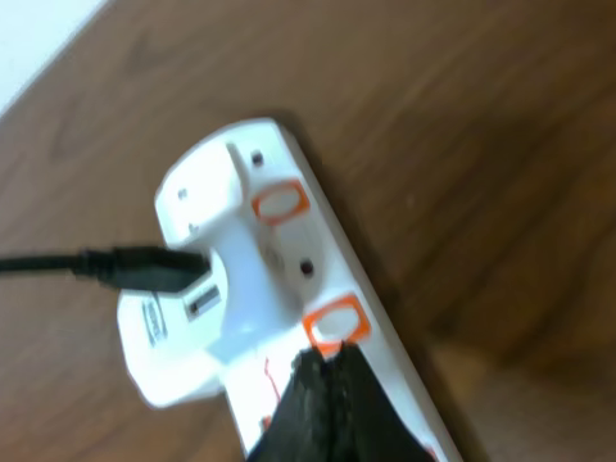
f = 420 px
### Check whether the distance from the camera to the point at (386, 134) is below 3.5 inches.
no

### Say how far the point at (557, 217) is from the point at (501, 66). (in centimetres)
It's about 6.3 centimetres.

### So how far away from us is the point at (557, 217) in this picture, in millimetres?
It's 137 millimetres away.

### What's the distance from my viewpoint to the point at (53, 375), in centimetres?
Looks like 25.5 centimetres.

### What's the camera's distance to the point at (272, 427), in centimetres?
Close to 6.4 centimetres.

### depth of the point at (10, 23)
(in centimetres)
31.4 centimetres from the camera.

